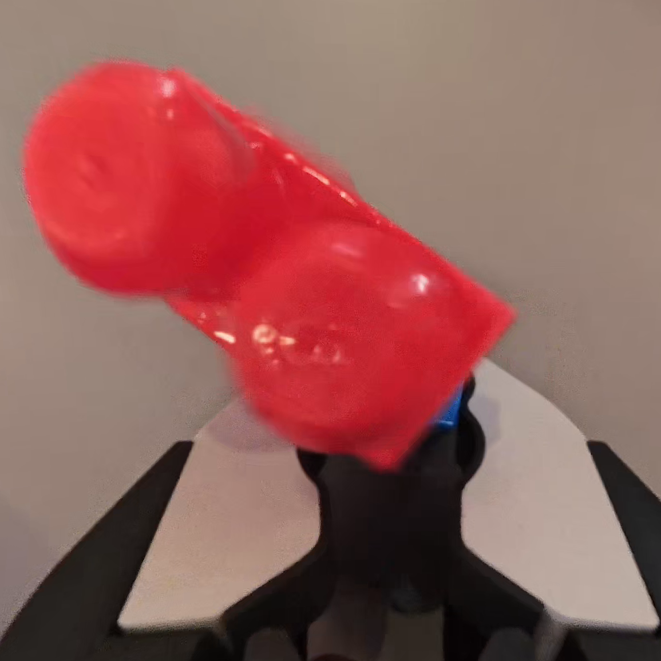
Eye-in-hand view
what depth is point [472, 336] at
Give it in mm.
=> 58 mm
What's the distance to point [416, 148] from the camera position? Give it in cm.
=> 17.3 cm
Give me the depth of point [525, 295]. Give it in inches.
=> 5.8 in
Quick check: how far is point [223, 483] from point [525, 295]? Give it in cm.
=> 11.4 cm
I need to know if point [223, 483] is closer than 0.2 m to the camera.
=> yes
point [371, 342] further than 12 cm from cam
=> no
